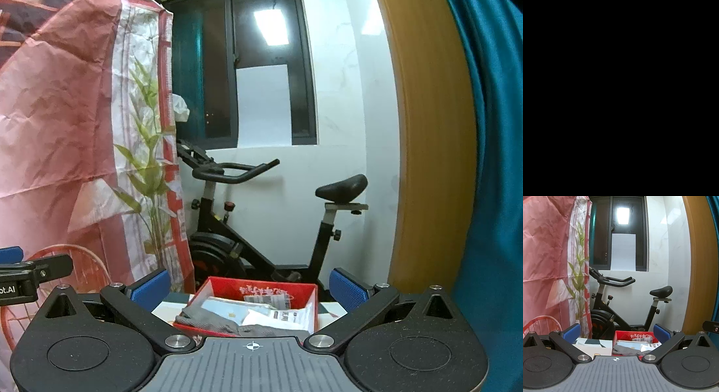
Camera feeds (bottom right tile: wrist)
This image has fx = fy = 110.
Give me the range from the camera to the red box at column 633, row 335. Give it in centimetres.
about 65.5 centimetres
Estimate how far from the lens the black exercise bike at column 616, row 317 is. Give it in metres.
about 1.190 metres
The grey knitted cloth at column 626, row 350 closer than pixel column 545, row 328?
nope
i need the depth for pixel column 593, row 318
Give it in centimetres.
about 116.7 centimetres
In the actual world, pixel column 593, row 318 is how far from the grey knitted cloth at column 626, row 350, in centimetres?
about 75.3 centimetres
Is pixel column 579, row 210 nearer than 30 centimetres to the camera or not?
nope
